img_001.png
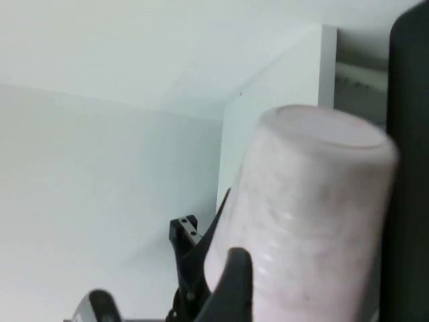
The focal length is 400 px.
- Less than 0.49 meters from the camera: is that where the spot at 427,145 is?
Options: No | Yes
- No
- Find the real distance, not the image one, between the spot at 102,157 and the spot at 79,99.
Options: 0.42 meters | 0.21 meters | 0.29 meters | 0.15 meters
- 0.21 meters
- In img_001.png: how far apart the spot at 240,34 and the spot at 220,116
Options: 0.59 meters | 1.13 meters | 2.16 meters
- 0.59 meters
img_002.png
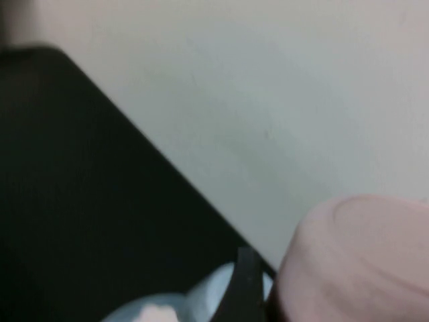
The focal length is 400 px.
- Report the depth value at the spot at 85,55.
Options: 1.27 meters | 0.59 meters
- 0.59 meters
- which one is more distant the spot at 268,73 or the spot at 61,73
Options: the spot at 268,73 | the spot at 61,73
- the spot at 61,73
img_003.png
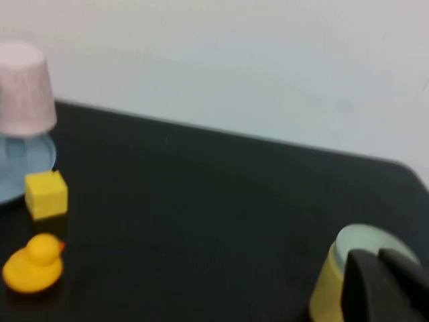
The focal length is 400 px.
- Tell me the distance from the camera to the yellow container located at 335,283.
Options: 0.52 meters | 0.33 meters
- 0.33 meters
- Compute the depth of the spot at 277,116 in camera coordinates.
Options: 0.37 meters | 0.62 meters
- 0.62 meters
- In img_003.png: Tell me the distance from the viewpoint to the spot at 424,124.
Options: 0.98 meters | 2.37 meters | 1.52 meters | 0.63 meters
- 0.63 meters
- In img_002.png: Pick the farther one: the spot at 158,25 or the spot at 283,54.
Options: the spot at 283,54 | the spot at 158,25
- the spot at 158,25
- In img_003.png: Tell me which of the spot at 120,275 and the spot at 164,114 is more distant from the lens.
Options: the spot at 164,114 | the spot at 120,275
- the spot at 164,114
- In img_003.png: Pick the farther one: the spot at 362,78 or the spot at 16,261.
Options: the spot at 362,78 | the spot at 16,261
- the spot at 362,78
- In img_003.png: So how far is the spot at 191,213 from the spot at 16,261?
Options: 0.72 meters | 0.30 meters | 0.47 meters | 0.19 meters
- 0.19 meters
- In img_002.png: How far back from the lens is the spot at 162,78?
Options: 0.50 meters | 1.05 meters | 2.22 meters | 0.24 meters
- 0.50 meters
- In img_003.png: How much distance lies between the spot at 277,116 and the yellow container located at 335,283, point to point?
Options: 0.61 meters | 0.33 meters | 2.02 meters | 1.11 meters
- 0.33 meters
